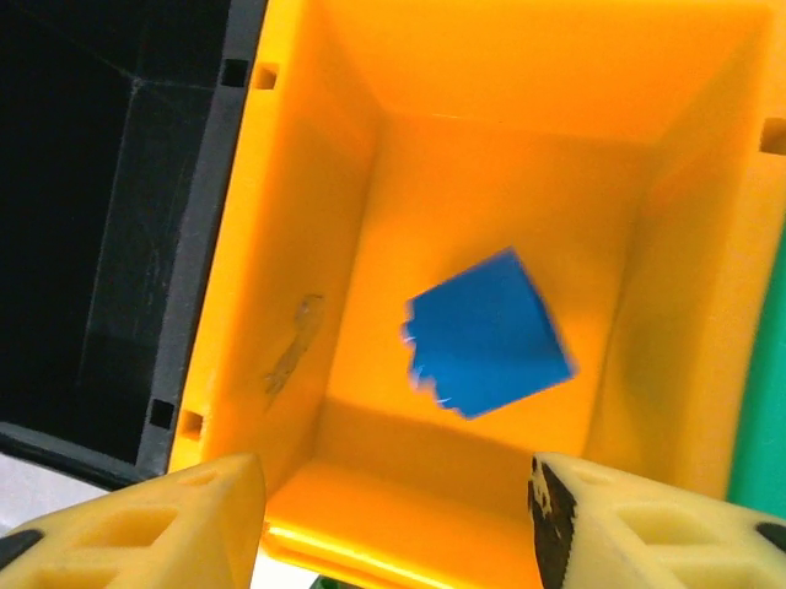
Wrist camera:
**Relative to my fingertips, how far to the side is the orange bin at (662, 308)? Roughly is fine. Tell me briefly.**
Just about 0.07 m right.

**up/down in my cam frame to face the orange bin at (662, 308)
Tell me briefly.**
Up, as the camera sees it.

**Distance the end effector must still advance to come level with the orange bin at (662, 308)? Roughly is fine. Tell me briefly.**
Still 0.04 m.

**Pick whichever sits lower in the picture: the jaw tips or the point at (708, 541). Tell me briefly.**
In the picture, the point at (708, 541) appears lower than the jaw tips.

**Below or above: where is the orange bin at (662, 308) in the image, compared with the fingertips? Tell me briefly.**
In the image, the orange bin at (662, 308) is above the fingertips.

